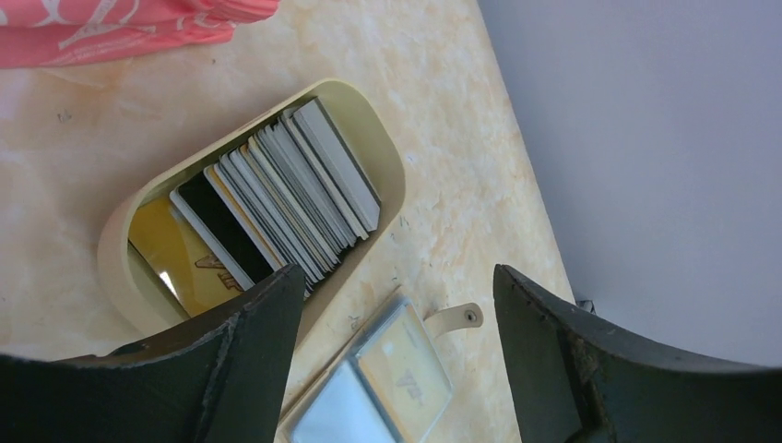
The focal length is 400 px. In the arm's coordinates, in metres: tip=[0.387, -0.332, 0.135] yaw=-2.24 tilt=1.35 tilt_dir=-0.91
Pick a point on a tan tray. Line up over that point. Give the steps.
Tan tray: pixel (134, 288)
Spot straight below the gripper: (246, 308)
Gap right in the picture ≈ -0.066 m
Gap up in the picture ≈ -0.005 m, after correcting for the viewing angle (in raw pixels, the point is above the landing spot)
Picture right, in the arm's axes = (cos(yaw), sin(yaw)) = (cos(-2.24), sin(-2.24)) = (-0.620, -0.784)
Picture up, in the arm's axes = (-sin(yaw), cos(yaw)) = (0.784, -0.620)
Move = gap right × picture right + gap up × picture up = -0.066 × (-0.620, -0.784) + (-0.005) × (0.784, -0.620) = (0.037, 0.055) m
Goal = tip + move = (0.387, -0.332) + (0.037, 0.055) = (0.424, -0.277) m
Distance to move = √(0.037² + 0.055²) = 0.066 m
Lined up before moving (within 0.02 m)? 0.066 ≥ 0.02, so no
